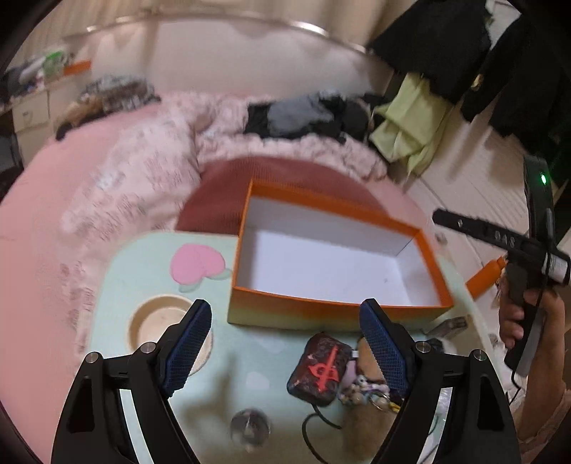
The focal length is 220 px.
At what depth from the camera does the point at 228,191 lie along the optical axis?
0.268 meters

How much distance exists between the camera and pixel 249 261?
23.0 cm

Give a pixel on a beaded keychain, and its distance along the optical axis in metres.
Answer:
(363, 387), 0.154 metres

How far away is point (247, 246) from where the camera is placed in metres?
0.243

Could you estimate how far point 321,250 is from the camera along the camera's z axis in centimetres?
27.4

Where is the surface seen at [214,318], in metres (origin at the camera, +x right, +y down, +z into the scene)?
(-0.063, 0.067, 0.180)

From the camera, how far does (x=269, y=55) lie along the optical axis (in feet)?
2.764

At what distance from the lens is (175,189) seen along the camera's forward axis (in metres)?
0.260

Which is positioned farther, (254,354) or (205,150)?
(205,150)

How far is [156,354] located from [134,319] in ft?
0.411

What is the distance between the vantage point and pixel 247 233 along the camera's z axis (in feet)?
0.836

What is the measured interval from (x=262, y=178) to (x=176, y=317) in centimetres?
20.3

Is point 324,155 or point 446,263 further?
point 324,155

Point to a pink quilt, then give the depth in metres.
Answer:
[142,167], 0.251 metres

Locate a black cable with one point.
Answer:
(304, 429)

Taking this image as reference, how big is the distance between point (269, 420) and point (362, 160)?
908 mm

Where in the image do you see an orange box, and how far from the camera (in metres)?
(321, 314), 0.165 metres

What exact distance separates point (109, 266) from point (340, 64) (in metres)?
1.362

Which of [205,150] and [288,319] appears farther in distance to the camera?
[205,150]

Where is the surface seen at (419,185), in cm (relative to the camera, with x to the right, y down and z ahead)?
(64.3, -27.2, 88.6)

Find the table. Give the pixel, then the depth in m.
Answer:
[142, 271], 0.186 m

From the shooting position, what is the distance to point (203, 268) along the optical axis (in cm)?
21.2

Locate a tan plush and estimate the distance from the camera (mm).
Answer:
[367, 359], 170 mm
